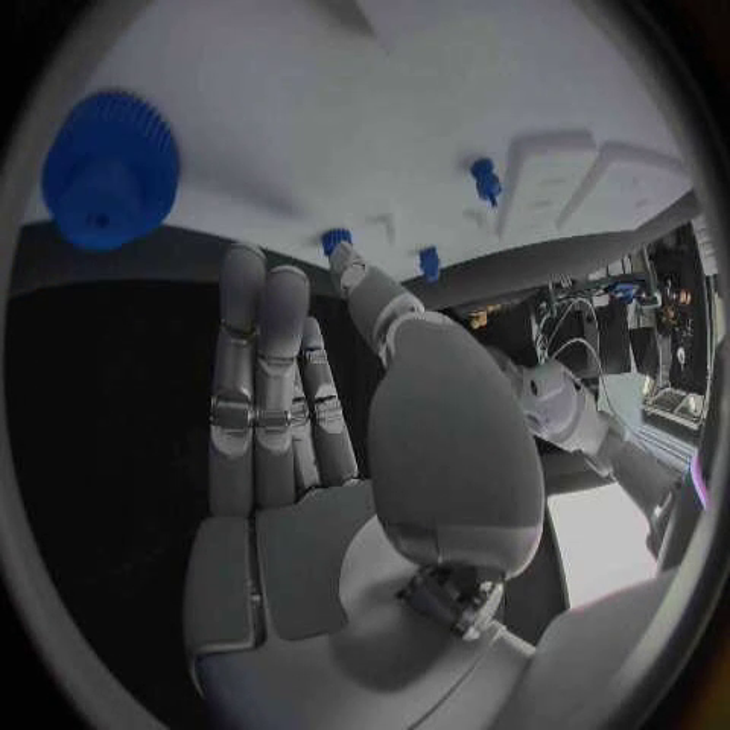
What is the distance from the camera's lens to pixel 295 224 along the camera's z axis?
117 mm

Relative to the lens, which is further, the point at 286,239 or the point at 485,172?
the point at 286,239

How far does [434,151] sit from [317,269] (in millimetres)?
148

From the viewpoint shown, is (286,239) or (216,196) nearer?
(216,196)

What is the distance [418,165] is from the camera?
0.084 metres

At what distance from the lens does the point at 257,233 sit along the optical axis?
0.375ft

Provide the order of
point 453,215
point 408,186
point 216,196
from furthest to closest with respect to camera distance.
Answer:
point 453,215 → point 408,186 → point 216,196

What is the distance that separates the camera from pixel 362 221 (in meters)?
0.129

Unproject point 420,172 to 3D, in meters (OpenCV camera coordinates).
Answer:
(0.033, -0.083, 0.089)

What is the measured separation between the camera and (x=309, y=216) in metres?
0.113

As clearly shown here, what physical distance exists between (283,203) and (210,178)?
0.041 metres

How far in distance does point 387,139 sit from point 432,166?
0.031m

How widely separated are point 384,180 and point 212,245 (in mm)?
122

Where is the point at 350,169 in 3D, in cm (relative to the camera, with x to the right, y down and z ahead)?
(-0.4, -7.6, 8.3)

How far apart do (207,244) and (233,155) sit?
78 millimetres

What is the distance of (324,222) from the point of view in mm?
123

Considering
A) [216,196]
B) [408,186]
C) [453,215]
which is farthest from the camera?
[453,215]

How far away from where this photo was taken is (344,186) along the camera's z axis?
0.094 meters

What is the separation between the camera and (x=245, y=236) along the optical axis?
0.112 metres

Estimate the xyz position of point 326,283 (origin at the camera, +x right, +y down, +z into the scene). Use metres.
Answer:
(-0.039, -0.078, 0.238)

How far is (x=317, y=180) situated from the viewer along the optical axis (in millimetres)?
86

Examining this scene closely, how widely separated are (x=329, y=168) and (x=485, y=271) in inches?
12.57
